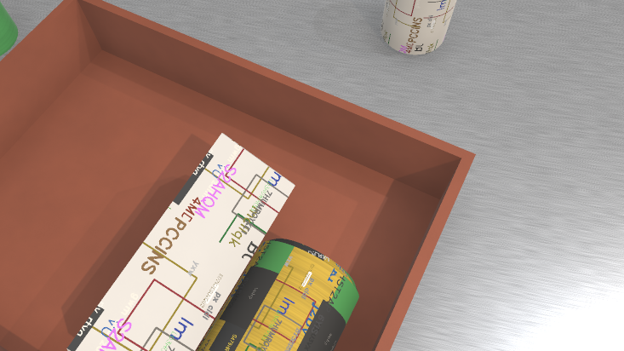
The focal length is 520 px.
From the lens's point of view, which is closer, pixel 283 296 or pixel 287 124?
pixel 283 296

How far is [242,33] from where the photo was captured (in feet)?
1.848

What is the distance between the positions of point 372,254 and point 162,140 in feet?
0.740

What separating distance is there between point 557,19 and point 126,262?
0.511 meters

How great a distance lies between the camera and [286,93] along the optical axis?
1.459 feet

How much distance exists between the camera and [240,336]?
326 mm

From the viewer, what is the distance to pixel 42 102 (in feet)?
1.637

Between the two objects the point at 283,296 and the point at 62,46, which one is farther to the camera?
the point at 62,46

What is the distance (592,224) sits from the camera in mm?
459

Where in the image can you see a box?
[183,271]

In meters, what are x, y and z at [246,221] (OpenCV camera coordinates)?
(-0.048, 0.033, 0.376)

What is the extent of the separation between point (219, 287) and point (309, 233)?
11.4 centimetres

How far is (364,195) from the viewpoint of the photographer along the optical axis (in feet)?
1.529

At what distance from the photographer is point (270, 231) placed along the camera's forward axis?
44.8 cm

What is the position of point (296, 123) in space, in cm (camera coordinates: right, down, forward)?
(-1.4, -4.8, 47.7)

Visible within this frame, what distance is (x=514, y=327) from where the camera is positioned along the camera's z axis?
0.415 m

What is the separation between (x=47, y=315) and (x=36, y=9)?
14.27 inches
